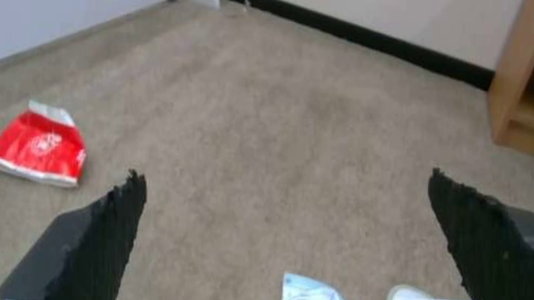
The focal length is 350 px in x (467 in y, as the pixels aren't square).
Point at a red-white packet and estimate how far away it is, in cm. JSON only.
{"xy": [40, 147], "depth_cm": 61.7}
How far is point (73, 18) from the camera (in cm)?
97.3
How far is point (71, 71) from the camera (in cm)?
88.7
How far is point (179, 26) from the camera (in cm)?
118.9
